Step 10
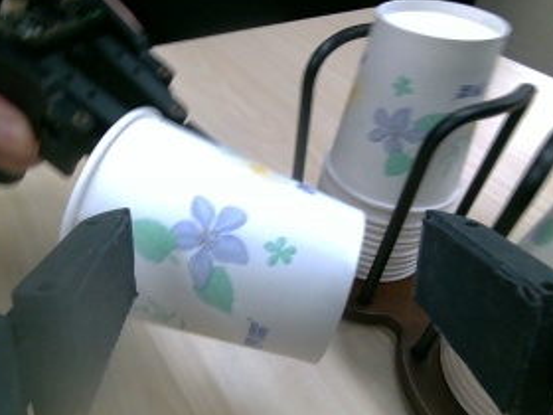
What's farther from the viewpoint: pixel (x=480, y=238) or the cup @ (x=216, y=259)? The cup @ (x=216, y=259)
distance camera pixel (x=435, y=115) About 186mm
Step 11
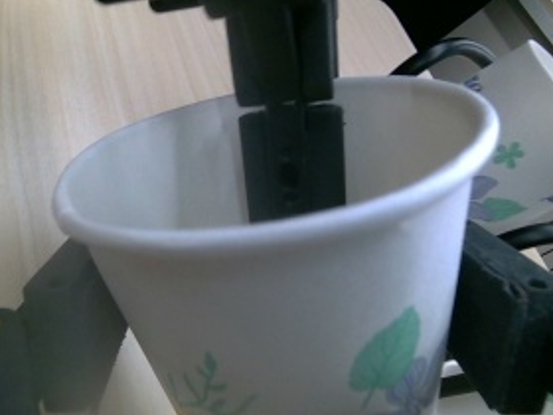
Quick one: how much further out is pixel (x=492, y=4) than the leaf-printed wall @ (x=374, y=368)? About 1500mm
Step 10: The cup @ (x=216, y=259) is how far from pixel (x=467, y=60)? About 128mm
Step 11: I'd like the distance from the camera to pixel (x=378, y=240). About 53mm
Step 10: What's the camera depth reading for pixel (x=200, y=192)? About 124mm
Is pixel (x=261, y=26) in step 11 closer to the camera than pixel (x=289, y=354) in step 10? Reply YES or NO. YES
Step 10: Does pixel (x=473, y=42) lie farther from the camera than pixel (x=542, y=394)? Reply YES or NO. YES
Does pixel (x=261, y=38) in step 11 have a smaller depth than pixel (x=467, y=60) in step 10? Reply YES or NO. YES
